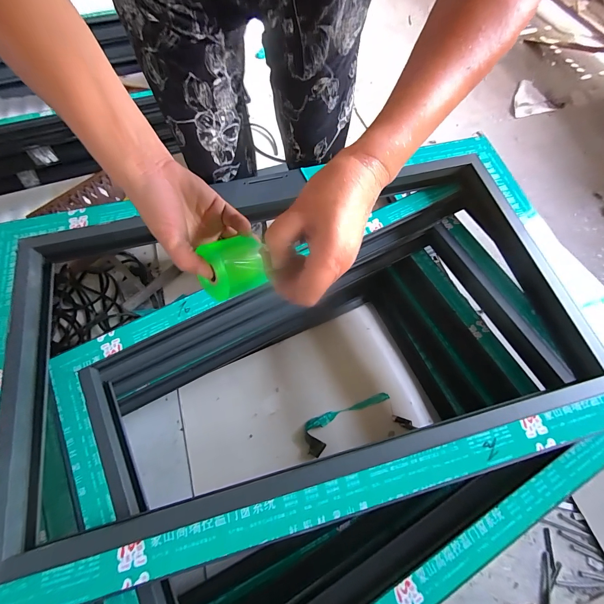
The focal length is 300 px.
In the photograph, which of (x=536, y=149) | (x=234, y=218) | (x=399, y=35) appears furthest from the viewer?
(x=399, y=35)

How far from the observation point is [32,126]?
0.908 metres

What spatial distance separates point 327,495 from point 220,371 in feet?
1.915

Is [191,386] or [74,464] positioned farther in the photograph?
[191,386]

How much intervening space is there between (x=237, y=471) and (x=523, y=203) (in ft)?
2.944

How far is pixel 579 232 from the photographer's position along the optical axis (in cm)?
116.8

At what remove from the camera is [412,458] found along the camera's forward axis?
1.320ft

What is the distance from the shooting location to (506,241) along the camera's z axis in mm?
589

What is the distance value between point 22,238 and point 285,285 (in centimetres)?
56.1

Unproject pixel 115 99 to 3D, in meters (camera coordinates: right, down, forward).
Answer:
(-0.175, -0.190, 0.279)

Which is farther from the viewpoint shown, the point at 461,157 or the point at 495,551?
the point at 461,157

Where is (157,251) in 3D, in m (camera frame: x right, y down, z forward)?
(-0.514, -0.178, 1.056)

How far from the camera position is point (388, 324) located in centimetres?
86.8

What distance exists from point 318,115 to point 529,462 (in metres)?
0.713

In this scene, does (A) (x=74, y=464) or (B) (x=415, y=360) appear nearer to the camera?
(A) (x=74, y=464)

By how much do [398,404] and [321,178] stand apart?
2.574 feet

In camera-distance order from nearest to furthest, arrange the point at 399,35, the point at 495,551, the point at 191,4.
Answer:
the point at 191,4, the point at 495,551, the point at 399,35

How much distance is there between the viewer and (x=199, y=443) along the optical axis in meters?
0.820

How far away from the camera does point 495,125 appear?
1475mm

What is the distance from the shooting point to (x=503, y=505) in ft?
1.436

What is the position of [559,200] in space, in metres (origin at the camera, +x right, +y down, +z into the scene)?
(1.068, -0.422, 1.233)

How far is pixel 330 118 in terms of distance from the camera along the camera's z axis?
56.6cm

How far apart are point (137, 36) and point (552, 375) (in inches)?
35.71
